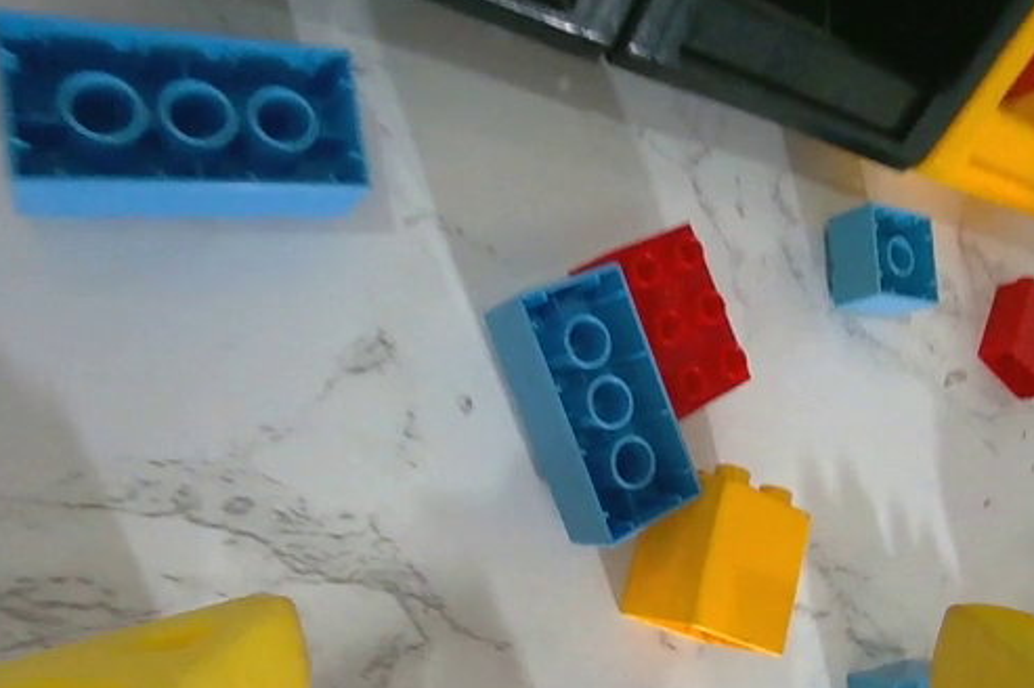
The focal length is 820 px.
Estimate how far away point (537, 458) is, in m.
0.21
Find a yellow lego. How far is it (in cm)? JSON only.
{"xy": [714, 575], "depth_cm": 20.1}
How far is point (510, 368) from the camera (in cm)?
20.6
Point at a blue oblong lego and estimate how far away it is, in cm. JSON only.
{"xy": [569, 340], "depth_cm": 20.8}
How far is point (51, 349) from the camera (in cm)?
15.9
